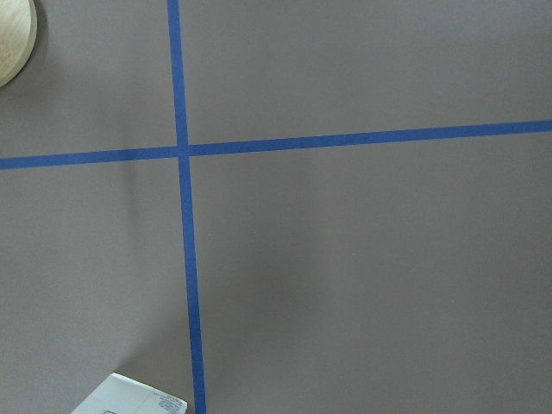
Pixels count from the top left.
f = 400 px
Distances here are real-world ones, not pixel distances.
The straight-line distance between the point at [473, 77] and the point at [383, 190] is one hundred twenty-nine millimetres.
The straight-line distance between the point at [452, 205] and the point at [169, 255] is two hundred fifty-seven millimetres.
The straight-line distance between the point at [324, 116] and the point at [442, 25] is one hundred thirty-two millimetres.
